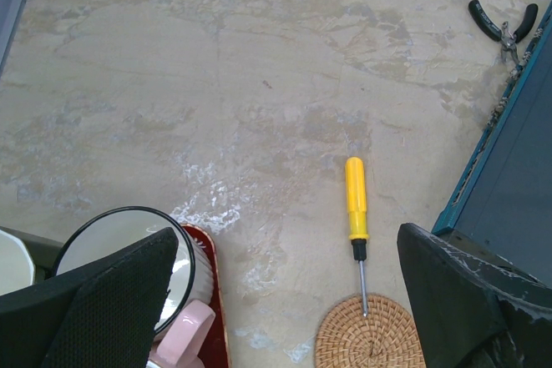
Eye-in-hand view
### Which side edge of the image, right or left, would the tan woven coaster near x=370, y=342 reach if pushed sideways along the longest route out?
left

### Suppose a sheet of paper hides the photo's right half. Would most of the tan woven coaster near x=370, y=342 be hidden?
yes

